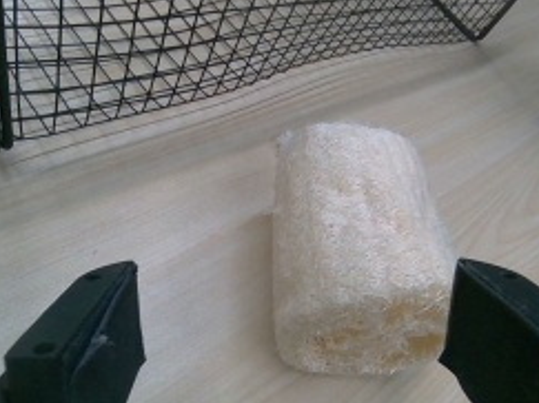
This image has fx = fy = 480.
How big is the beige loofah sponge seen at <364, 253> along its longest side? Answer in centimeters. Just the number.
9.1
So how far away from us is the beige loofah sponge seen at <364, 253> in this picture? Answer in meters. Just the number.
0.144
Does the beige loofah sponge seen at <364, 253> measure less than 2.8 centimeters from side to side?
no
